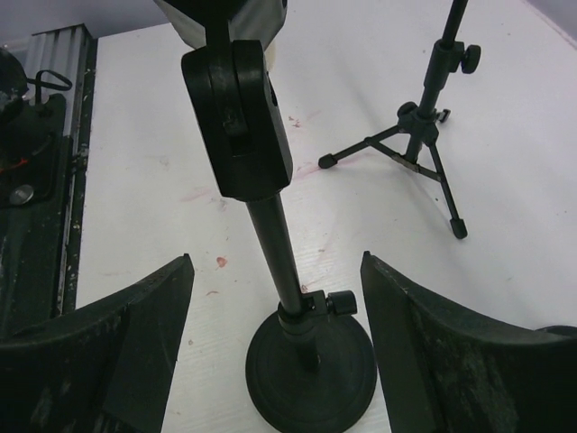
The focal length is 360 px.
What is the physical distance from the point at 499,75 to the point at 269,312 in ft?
1.481

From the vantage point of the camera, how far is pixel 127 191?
0.439m

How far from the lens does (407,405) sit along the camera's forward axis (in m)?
0.095

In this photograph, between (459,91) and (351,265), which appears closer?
(351,265)

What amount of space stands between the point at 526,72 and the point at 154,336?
0.583 meters

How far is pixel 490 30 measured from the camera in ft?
1.778

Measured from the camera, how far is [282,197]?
0.416 m

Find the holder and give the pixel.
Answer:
(235, 116)

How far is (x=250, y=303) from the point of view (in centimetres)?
35.4

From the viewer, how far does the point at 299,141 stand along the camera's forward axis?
1.500ft

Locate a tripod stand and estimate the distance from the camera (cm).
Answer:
[416, 135], 36.0 cm

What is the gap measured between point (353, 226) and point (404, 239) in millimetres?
55

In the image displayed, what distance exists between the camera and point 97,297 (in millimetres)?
371

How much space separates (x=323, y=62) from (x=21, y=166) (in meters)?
0.445

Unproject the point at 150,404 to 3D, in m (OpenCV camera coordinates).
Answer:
(-0.042, 0.055, 0.104)

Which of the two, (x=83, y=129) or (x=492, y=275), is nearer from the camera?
(x=492, y=275)

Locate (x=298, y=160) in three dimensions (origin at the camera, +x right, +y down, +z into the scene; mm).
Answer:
(10, -72, 441)

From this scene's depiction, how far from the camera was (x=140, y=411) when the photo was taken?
0.318ft

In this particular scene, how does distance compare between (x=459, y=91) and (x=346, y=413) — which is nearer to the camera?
(x=346, y=413)
